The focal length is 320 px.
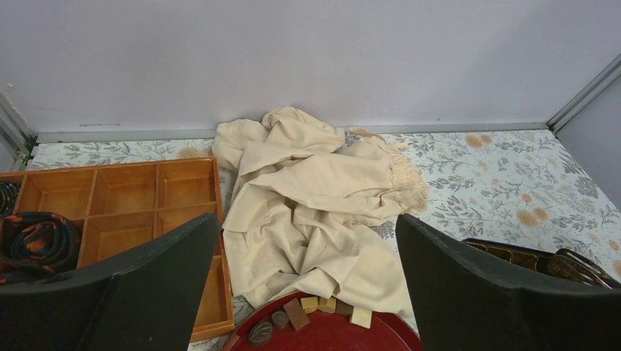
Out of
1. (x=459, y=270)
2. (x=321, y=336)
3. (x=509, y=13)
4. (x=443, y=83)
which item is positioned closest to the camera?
(x=459, y=270)

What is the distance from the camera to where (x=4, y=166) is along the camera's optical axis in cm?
48.8

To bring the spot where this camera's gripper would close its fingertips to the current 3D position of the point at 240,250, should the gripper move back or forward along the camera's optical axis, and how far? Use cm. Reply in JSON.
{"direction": "forward", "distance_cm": 27.6}

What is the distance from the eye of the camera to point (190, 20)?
441mm

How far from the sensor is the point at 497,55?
1.985ft

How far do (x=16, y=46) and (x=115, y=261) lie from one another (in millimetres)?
525

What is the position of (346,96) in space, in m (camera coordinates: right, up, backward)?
(0.066, 0.161, -0.618)

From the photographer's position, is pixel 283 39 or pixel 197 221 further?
pixel 283 39

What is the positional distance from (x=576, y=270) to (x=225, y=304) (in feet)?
1.607

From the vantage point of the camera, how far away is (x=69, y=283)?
0.216ft

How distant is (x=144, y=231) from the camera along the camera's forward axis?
453 mm

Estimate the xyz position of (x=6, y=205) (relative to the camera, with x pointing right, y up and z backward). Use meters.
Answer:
(-0.388, -0.034, -0.395)

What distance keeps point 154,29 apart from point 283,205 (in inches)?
12.23

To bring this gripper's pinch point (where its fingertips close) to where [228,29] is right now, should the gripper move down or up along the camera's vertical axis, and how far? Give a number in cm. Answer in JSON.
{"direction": "up", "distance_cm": 23.9}

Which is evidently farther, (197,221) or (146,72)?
(146,72)

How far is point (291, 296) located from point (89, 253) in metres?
0.265

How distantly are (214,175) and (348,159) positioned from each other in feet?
0.717

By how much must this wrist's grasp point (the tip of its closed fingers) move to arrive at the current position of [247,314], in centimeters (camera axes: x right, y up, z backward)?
(-8.3, -15.9, -26.3)

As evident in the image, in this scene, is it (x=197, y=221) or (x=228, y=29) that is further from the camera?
(x=228, y=29)

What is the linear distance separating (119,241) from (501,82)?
775 millimetres

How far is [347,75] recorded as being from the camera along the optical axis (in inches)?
22.69

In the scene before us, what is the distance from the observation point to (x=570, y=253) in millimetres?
463

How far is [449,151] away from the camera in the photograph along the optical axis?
0.680 metres

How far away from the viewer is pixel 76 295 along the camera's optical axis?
0.060 meters

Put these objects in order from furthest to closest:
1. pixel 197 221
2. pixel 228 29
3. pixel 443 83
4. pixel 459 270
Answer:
1. pixel 443 83
2. pixel 228 29
3. pixel 197 221
4. pixel 459 270

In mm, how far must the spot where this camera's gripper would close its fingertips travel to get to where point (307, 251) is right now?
299

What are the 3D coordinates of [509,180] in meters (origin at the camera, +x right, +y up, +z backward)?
(0.416, -0.003, -0.658)
